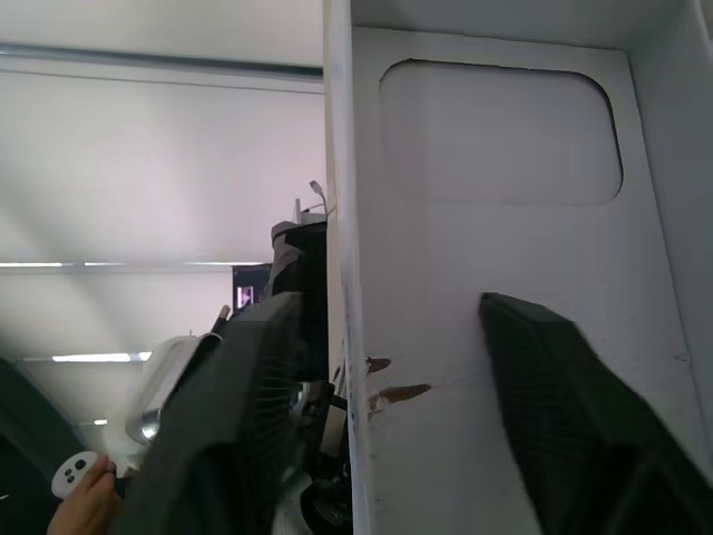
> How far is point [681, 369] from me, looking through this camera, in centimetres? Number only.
12.3
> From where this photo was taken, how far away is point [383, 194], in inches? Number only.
4.2
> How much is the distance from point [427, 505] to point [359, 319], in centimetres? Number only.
4.3
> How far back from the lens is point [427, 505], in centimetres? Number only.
9.1
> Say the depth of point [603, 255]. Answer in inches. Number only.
4.2
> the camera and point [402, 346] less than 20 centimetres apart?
yes
